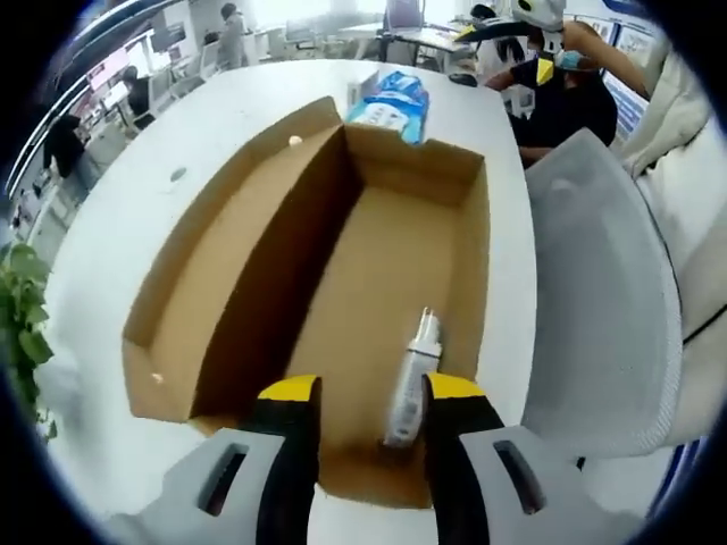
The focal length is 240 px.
Report the point-to-point distance between the brown cardboard shoe box at (374,283) and the wipes pack at (392,102). (in centimetres) Number only.

32.6

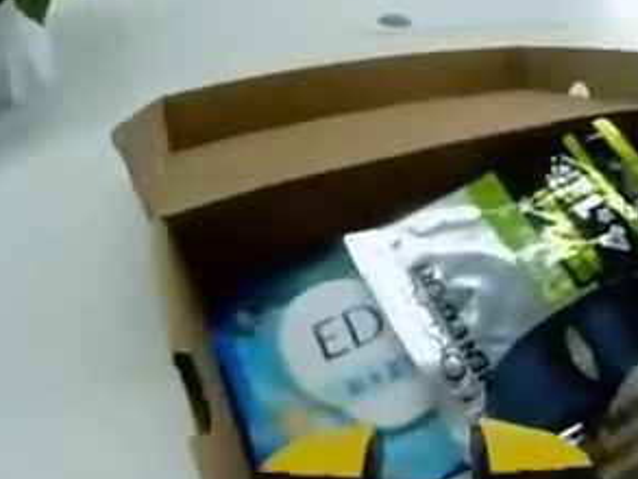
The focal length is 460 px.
Report the point-to-point distance between the silver-and-green pouch at (554,238) and the dark blue packet at (589,338). (in centimetres) Number only.

5.0

